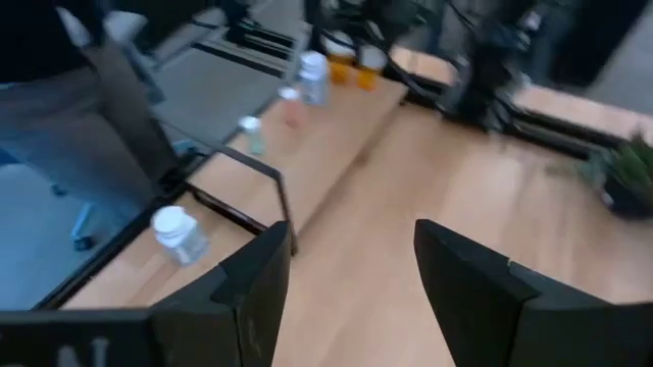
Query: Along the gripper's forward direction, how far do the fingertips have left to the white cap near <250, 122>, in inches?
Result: 15.8 in
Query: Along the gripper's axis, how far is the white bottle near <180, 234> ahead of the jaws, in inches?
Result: 10.9 in
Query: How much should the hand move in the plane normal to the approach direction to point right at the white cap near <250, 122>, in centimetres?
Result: left: 12.8 cm, down: 3.7 cm
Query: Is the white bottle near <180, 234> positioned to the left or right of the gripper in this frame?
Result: left
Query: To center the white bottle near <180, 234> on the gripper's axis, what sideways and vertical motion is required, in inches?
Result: left: 8.0 in, down: 6.3 in
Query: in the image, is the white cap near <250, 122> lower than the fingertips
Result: no
